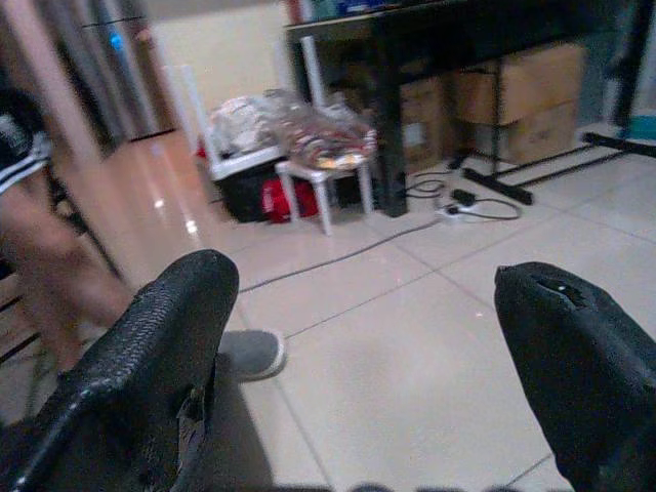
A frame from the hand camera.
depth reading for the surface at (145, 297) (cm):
7.1
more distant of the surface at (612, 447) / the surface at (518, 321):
surface at (518, 321)
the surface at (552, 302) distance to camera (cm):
7.6
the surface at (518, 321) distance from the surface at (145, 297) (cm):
7.2
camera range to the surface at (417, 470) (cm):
73.0
